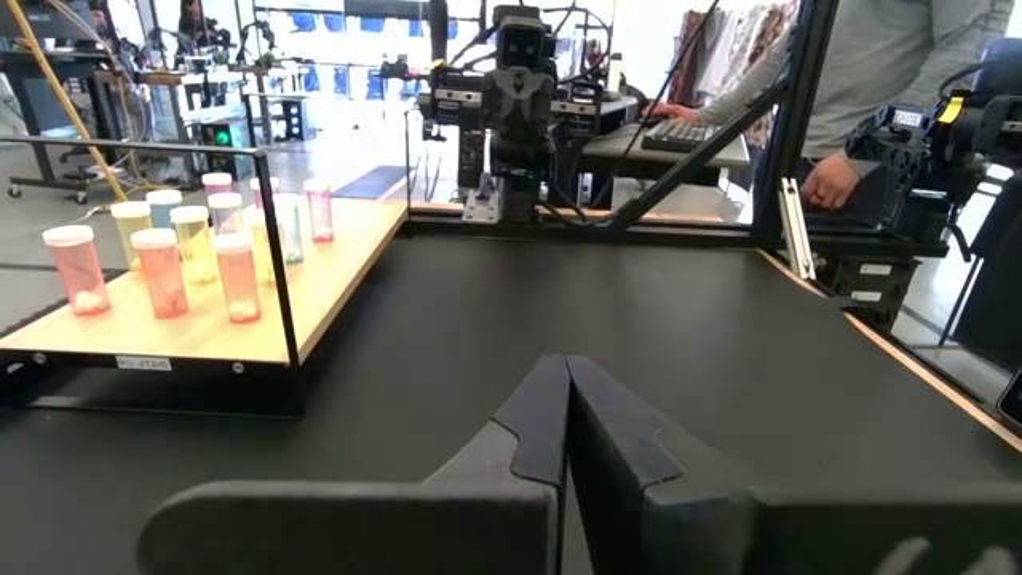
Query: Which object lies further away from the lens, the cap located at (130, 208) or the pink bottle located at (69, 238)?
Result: the cap
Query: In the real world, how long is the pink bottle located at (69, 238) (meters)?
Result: approximately 0.065 m
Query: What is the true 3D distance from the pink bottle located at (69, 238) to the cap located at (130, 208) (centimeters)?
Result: approximately 7.5 cm
